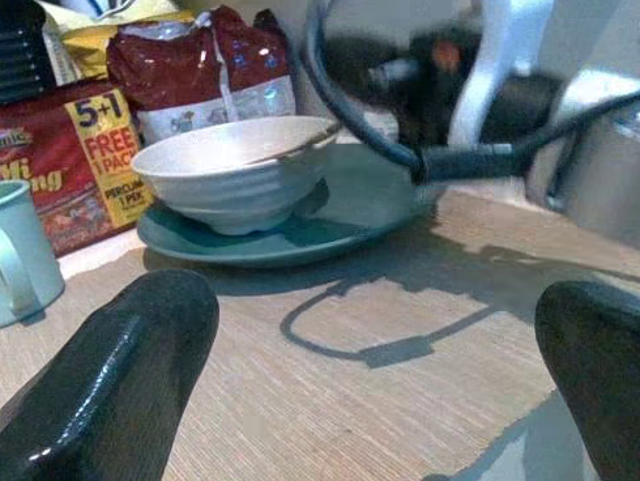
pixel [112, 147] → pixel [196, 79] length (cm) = 9.5
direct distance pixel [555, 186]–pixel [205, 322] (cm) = 17.7
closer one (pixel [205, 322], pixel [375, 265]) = pixel [205, 322]
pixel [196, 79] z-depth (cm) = 47.8
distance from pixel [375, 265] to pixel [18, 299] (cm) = 22.3
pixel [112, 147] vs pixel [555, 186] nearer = pixel [555, 186]
